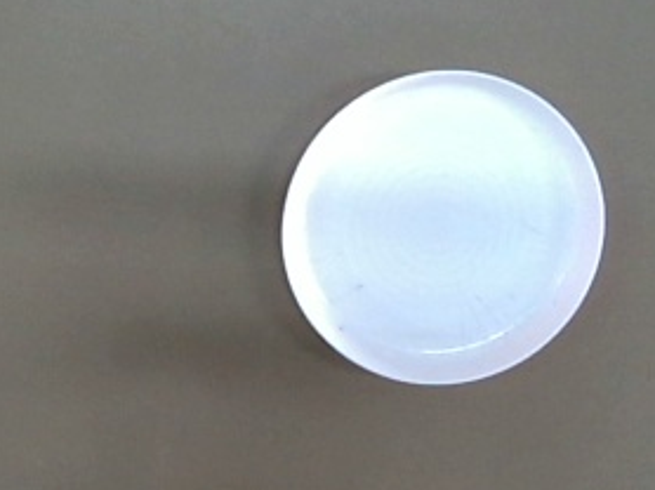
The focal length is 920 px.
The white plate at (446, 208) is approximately 0.184 m in width.
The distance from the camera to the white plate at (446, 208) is 0.533 m.
